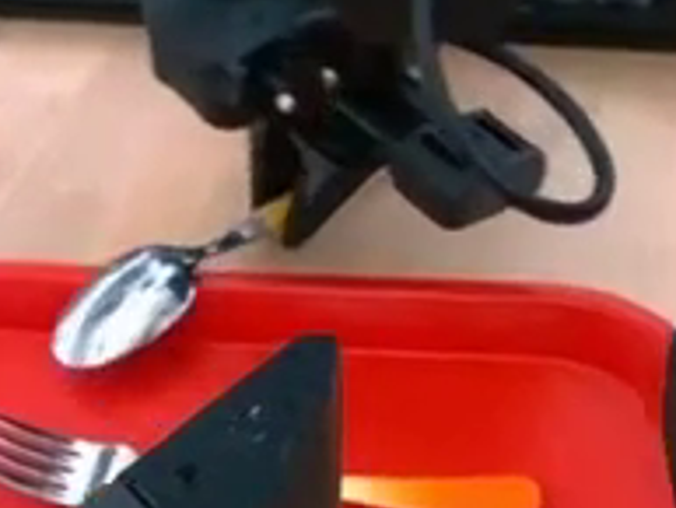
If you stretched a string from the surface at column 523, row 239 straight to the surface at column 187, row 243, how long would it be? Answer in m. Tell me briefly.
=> Just about 0.146 m.
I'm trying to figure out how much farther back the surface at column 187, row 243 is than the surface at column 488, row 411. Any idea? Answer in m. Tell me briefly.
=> Around 0.084 m deeper.
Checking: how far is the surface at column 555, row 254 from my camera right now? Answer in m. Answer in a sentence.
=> The surface at column 555, row 254 sits about 0.470 m away.
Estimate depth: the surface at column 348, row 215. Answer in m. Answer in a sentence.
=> I'd estimate 0.500 m.
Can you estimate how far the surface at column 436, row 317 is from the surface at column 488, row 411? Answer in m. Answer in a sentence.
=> It comes to 0.041 m.
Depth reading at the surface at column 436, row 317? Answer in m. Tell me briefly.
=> 0.432 m from the camera.
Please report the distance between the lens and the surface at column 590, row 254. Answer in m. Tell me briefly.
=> Maybe 0.468 m.
